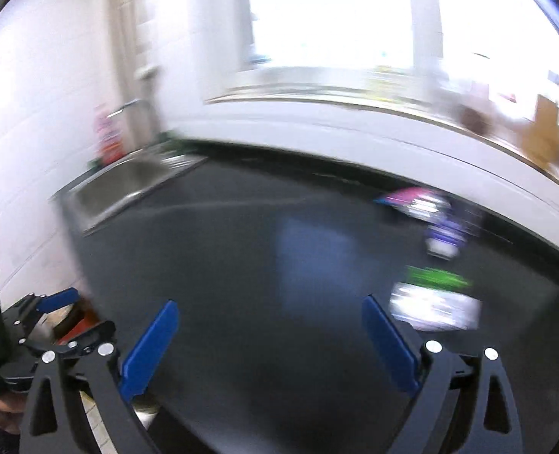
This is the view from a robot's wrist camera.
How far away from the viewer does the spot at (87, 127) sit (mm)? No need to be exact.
727

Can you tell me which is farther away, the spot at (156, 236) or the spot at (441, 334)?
spot at (156, 236)

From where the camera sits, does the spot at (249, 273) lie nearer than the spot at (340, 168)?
Yep.

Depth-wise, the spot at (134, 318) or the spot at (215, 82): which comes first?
spot at (134, 318)

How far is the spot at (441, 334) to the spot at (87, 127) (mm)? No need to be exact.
1323

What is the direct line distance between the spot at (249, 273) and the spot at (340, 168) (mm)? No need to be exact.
312

